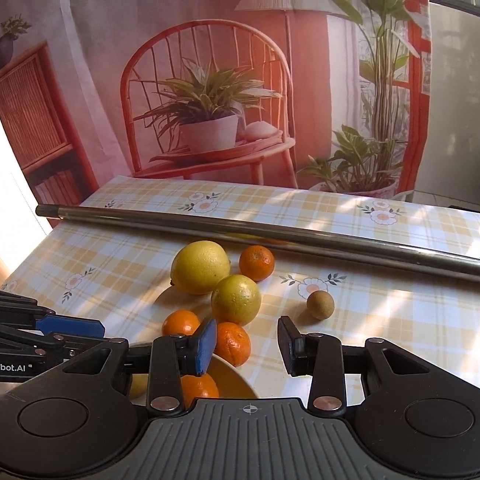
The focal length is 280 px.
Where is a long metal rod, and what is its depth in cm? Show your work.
Location: (291, 239)
Endpoints: (295, 251), (299, 228)
Apparent size = sqrt((299 - 295)^2 + (251 - 228)^2) = 23 px
Physical size: about 2.7 cm
Depth = focal length * physical size / apparent size = 280 * 2.7 / 23 = 32.9 cm
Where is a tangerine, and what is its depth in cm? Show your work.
Location: (256, 260)
Endpoints: (241, 253), (272, 271)
Apparent size = sqrt((272 - 241)^2 + (271 - 253)^2) = 36 px
Physical size: about 3.7 cm
Depth = focal length * physical size / apparent size = 280 * 3.7 / 36 = 28.8 cm
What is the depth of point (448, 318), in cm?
21.7
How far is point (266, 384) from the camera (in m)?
0.211
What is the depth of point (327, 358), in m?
0.079
